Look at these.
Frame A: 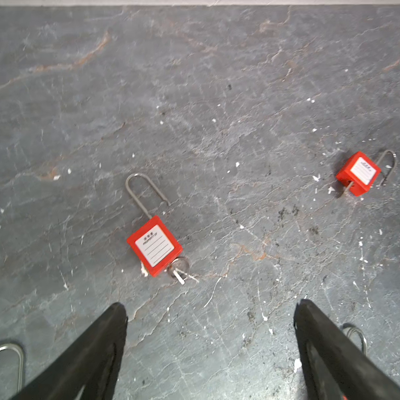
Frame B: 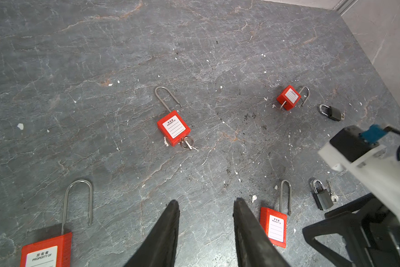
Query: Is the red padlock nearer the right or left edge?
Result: left
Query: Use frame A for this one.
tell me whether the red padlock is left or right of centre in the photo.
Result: right
